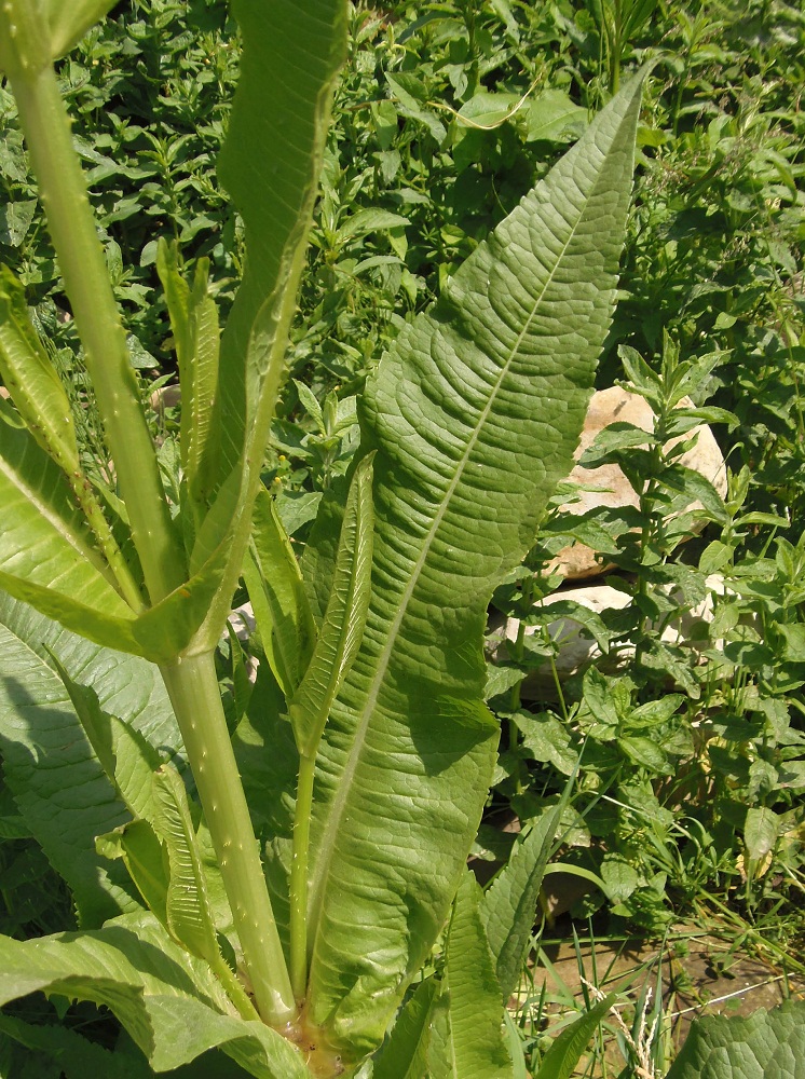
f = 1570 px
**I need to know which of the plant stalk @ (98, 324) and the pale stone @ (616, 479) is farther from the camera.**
the pale stone

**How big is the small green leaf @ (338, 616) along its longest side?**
0.099 metres

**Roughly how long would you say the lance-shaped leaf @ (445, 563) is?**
0.353 metres

